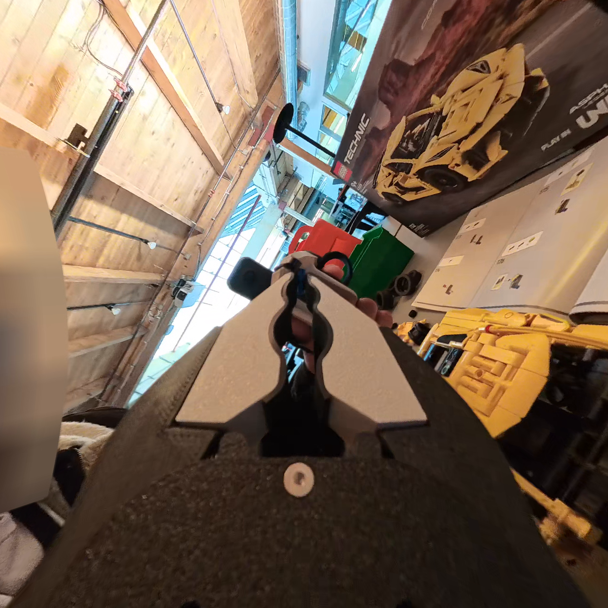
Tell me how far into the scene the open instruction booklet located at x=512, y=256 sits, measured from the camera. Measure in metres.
about 0.28m
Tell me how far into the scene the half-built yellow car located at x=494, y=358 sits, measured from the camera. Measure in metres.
about 0.16m
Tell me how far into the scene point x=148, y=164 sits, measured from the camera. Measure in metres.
about 3.49m
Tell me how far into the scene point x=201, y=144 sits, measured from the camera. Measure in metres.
about 4.16m
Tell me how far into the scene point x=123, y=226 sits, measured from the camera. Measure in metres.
about 3.66m
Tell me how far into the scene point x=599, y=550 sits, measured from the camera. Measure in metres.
about 0.12m
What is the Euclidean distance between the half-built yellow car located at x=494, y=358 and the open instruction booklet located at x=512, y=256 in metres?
about 0.18m
